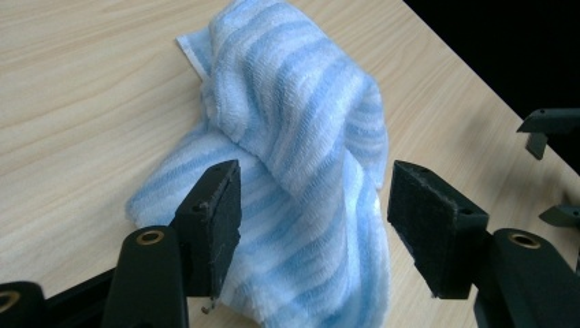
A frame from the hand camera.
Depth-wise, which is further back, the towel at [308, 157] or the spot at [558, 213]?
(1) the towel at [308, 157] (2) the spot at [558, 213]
(2)
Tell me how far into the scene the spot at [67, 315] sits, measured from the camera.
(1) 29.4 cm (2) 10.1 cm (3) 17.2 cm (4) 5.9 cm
(4)
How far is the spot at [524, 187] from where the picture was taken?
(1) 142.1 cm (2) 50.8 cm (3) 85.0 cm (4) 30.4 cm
(4)
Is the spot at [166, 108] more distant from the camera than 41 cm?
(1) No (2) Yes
(1)
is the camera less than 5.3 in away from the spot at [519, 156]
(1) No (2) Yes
(1)
